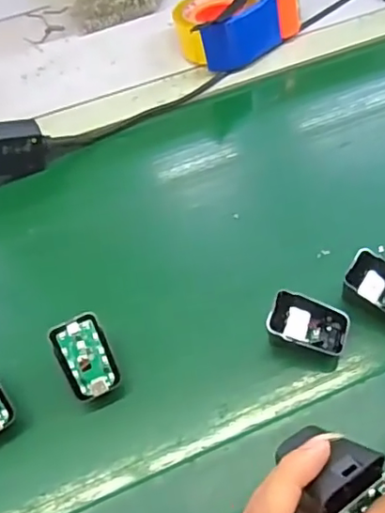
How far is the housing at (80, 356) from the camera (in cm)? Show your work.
Edge pixels: (68, 321), (105, 396)
Actual size ≈ 7.1 cm
Apparent size = sqrt((105 - 68)^2 + (396 - 321)^2) = 84 px
Focal length ≈ 560 px
Depth = focal length * actual size / apparent size = 560 * 7.1 / 84 = 47.3 cm
